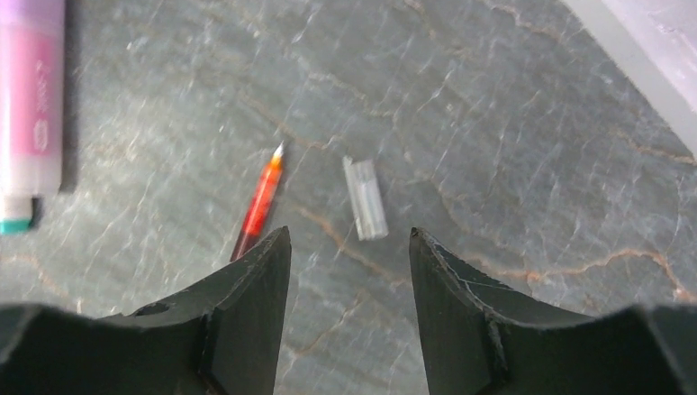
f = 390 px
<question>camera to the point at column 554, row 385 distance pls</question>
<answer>~48 mm.</answer>
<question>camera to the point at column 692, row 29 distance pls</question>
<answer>~200 mm.</answer>
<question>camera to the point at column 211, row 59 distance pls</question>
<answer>~192 mm.</answer>
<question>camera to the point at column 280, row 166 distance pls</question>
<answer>~198 mm.</answer>
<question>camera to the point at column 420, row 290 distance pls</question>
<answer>~123 mm.</answer>
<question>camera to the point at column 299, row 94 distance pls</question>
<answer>~198 mm.</answer>
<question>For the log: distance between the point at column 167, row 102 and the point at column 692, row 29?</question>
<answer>~275 mm.</answer>
